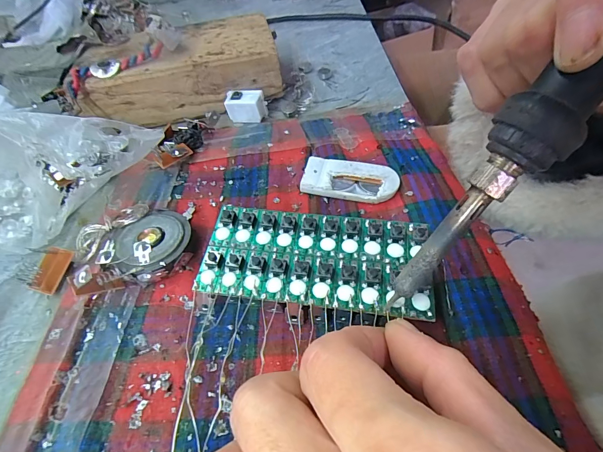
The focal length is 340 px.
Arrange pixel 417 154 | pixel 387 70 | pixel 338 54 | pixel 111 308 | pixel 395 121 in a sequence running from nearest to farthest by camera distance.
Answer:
pixel 111 308, pixel 417 154, pixel 395 121, pixel 387 70, pixel 338 54

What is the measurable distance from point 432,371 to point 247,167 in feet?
0.51

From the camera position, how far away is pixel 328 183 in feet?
0.60

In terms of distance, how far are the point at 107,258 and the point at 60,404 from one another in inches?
2.38

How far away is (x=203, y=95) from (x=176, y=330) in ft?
0.55

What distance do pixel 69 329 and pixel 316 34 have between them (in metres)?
0.33

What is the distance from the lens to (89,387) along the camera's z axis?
0.13 m

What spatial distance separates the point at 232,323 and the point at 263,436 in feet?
0.23

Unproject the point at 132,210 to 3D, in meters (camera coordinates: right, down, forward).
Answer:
(-0.089, -0.008, 0.182)

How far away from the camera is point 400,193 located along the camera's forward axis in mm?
182

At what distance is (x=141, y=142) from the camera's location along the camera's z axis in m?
0.19

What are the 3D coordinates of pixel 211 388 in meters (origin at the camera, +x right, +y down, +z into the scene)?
(-0.033, 0.061, 0.129)

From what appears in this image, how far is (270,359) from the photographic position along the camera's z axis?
133 mm

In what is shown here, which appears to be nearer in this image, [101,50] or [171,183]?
[171,183]

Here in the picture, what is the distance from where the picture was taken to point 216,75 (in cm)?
23.4

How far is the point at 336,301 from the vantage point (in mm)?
133

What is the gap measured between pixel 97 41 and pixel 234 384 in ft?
0.86

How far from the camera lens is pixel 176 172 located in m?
0.21

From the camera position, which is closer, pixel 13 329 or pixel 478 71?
pixel 478 71

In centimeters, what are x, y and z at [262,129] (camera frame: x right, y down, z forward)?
(-2.7, -6.6, 23.4)

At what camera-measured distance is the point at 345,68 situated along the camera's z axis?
0.29 metres

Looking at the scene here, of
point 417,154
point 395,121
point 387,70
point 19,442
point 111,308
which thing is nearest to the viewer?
point 19,442

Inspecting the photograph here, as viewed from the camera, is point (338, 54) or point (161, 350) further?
point (338, 54)
